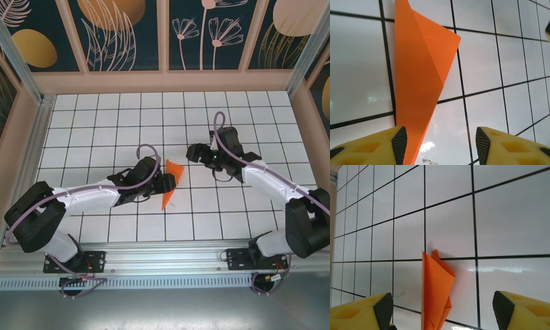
For pixel (412, 125) and pixel (532, 23), which is farther from the camera?
Answer: Pixel (532, 23).
What's the distance from my viewpoint to the plane near (419, 79)? Report lengths in mm.
Answer: 148 mm.
Give me the range from the camera to pixel (388, 134). Report lengths in mm.
Answer: 78 mm.
Check the photo: how much farther is pixel (521, 92) than pixel (459, 48)? Report lengths in mm.
Answer: 89 mm.
Checking: how far is pixel (475, 105) from my camera right now? Report lengths in mm.
Answer: 211 mm.
i need the depth for pixel (428, 20)
Report lengths in mm.
Answer: 163 mm.
